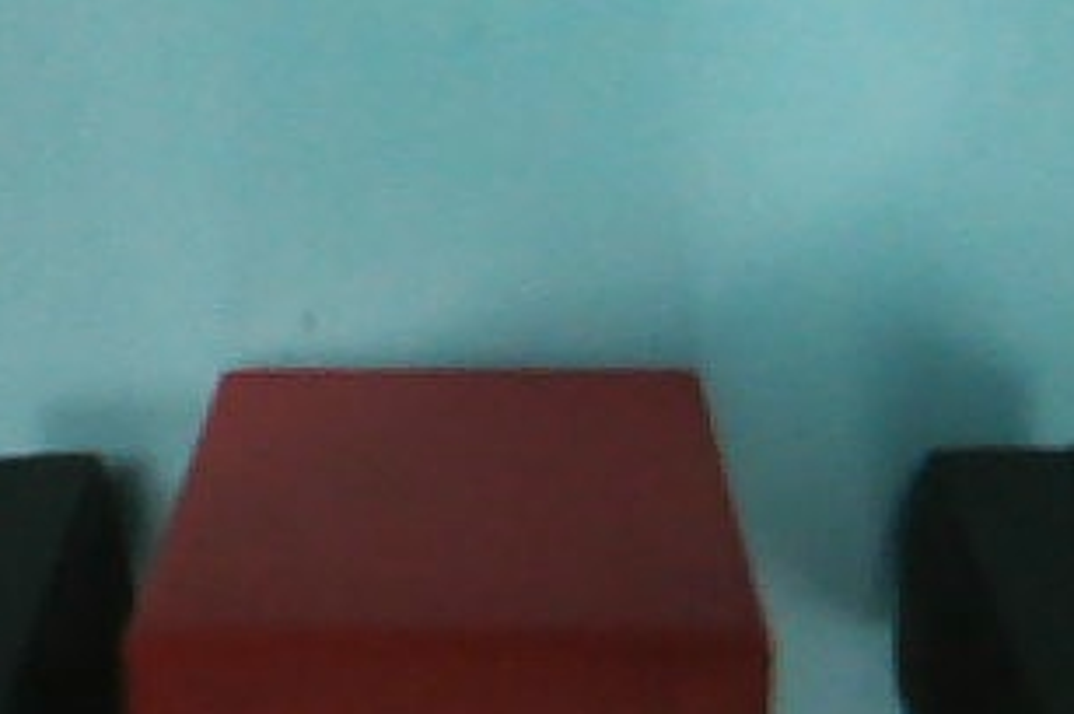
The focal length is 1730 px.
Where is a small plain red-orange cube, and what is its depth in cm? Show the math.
Position in the image: (442, 694)
Opposite edges: (131, 686), (771, 686)
Apparent size = 771 - 131 = 640 px
Real size ≈ 3.5 cm
Depth = focal length · real size / apparent size = 1730 · 3.5 / 640 = 9.5 cm
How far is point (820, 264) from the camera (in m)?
0.131
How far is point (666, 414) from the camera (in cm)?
12.4
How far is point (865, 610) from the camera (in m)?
0.138
